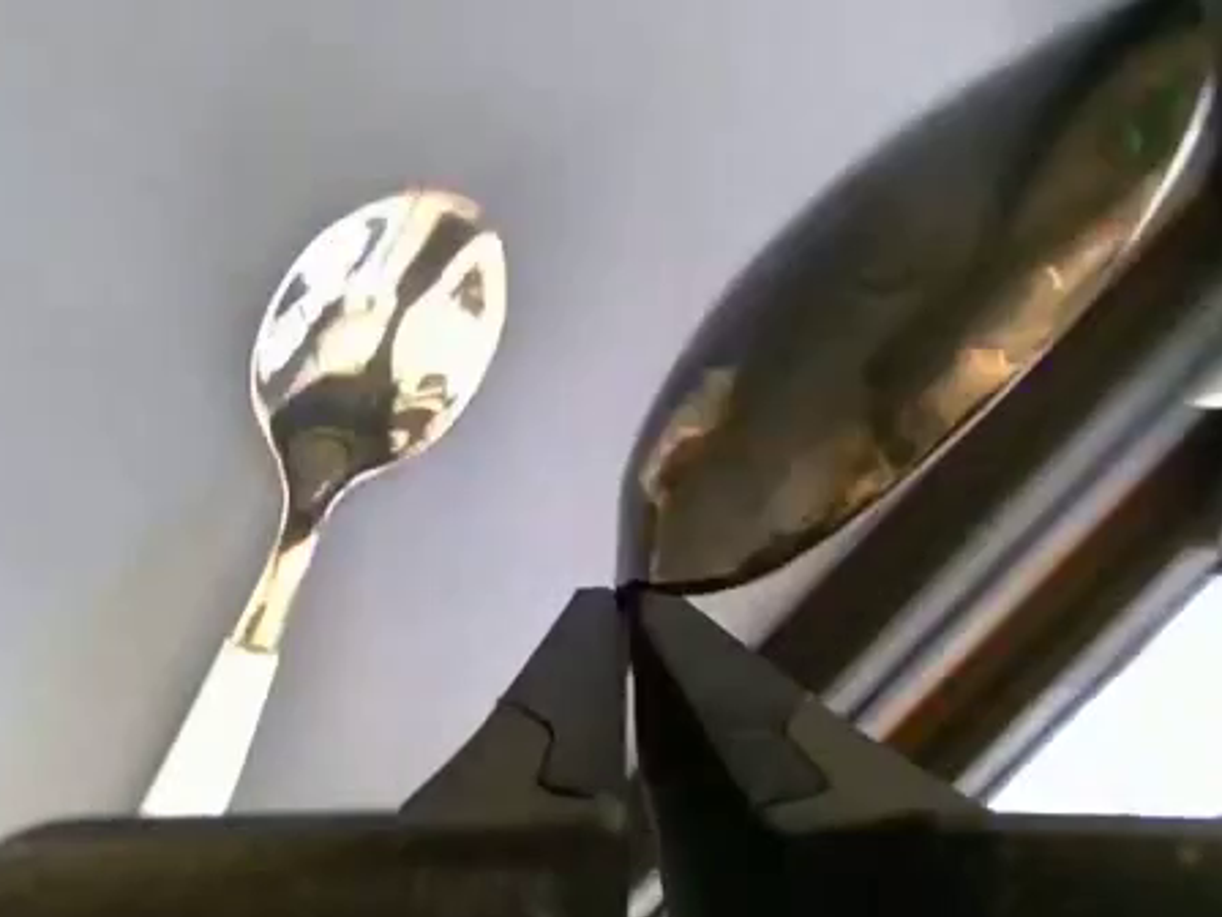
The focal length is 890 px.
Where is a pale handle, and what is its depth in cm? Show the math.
Position in the image: (214, 735)
Opposite edges: (183, 720), (246, 752)
Size in the image = √((246 − 183)² + (752 − 720)²) = 71 px
Real size ≈ 1.1 cm
Distance = focal length × real size ÷ size in the image = 890 × 1.1 ÷ 71 = 13.8 cm
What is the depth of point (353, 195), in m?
0.114
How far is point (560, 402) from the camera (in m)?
0.136
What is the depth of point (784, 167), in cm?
13.3
